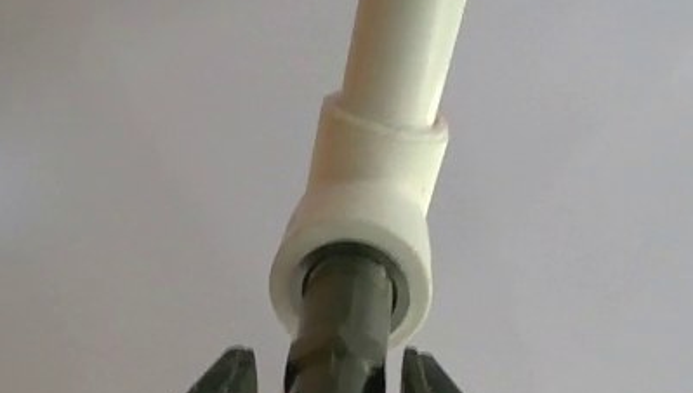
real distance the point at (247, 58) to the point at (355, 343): 51.0 cm.
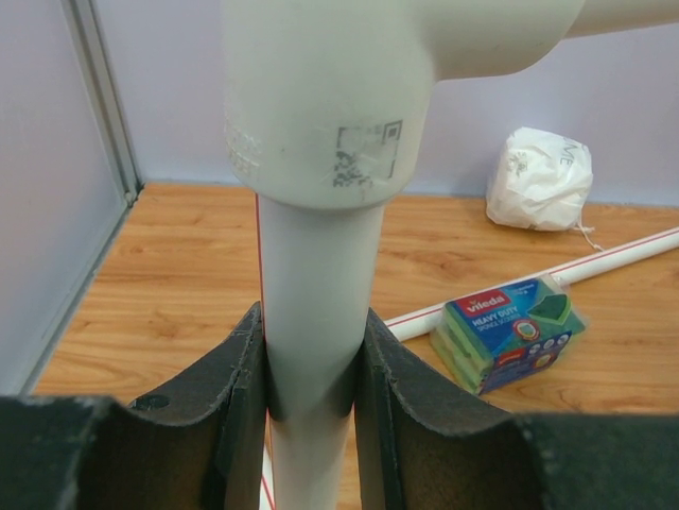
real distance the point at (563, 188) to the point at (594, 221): 14.1 cm.
